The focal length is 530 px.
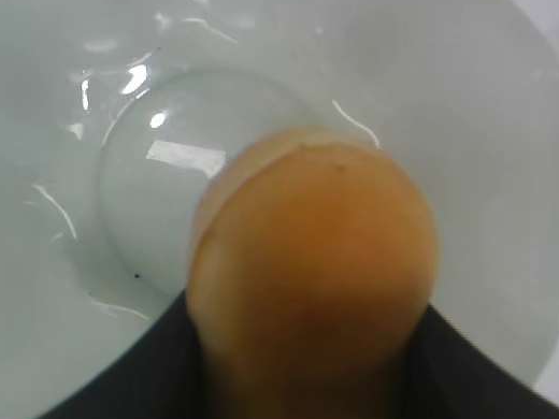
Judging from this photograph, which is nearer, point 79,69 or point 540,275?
point 79,69

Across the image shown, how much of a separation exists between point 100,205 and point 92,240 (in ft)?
0.044

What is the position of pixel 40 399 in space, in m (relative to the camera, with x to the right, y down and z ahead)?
(-0.082, 0.065, 0.190)

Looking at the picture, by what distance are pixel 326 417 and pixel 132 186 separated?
13.6 centimetres

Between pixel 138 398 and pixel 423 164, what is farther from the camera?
pixel 423 164

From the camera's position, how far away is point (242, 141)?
0.201m

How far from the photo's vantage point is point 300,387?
0.087 meters

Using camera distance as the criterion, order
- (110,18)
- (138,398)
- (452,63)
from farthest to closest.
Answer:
1. (452,63)
2. (110,18)
3. (138,398)

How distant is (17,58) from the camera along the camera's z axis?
0.568 feet

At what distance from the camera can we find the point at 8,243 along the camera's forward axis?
0.617 feet

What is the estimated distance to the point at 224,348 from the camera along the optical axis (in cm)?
8.9

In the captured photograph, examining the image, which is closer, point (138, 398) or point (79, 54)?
point (138, 398)

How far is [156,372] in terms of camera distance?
0.082m

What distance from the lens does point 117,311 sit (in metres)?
0.207

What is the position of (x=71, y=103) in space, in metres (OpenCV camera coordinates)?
(-0.075, -0.038, 0.191)

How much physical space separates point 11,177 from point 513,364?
0.207 m

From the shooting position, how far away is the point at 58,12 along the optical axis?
0.558 feet

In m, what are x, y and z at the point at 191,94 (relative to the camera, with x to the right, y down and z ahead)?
(-0.033, -0.043, 0.197)

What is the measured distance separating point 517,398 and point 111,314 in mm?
164

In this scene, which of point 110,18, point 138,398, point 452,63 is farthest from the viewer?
point 452,63

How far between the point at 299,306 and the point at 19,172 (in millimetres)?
143

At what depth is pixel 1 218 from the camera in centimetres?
18.5

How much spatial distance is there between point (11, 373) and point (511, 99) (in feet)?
0.681
